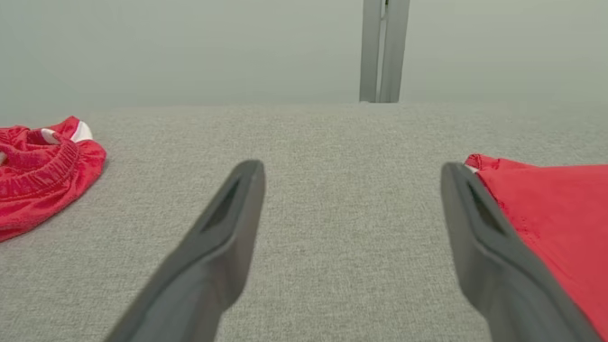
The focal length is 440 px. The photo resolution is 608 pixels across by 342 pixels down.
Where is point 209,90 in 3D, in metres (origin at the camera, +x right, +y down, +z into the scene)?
(-0.174, -0.151, 0.834)

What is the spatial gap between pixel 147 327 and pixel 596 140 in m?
0.479

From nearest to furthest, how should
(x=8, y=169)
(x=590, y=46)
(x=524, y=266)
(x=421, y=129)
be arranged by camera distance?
(x=524, y=266), (x=8, y=169), (x=421, y=129), (x=590, y=46)

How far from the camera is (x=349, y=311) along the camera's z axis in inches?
10.10

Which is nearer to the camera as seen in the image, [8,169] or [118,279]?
[118,279]

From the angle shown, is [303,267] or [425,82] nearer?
[303,267]

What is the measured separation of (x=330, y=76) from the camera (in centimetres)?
82.6

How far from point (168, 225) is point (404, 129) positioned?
0.809ft

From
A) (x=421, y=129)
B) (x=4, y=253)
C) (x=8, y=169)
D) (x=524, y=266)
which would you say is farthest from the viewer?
(x=421, y=129)

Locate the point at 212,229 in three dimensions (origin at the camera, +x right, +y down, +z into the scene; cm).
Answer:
(-1.7, 1.1, 8.7)

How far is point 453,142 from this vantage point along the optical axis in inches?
16.38

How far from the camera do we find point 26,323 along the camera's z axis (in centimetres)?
25.9

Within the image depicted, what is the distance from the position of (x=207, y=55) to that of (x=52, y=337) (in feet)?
2.048

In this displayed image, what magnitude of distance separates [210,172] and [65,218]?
0.110 metres

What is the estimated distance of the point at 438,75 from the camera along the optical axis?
81.9cm

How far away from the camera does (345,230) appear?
0.310 m

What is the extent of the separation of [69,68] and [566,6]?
2.962 ft

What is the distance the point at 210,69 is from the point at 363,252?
1.998 feet

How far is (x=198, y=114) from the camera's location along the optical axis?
1.612 ft

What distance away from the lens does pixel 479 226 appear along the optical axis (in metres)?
0.086

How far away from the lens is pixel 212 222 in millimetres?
90

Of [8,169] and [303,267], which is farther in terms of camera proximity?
[8,169]

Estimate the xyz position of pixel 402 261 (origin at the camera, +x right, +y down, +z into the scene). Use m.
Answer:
(0.064, 0.058, 0.285)
